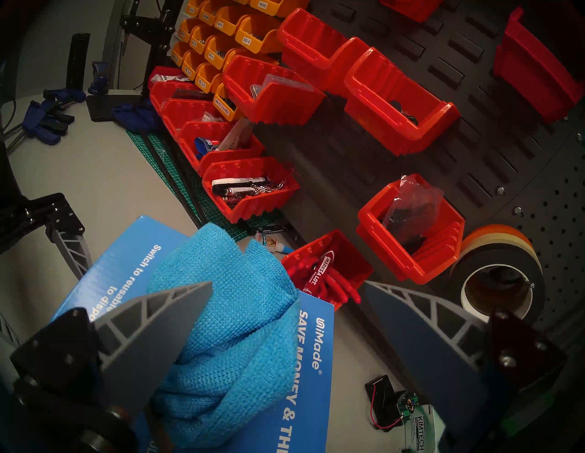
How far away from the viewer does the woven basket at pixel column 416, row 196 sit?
There isn't a woven basket in this view.
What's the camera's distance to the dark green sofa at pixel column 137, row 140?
I can't find the dark green sofa in this picture.
How much distance separates the camera from the spot at column 76, row 225?
approximately 180 mm
Where in the image can you see the towel?
column 234, row 332
What is the depth value of the spot at column 292, row 213?
approximately 492 mm
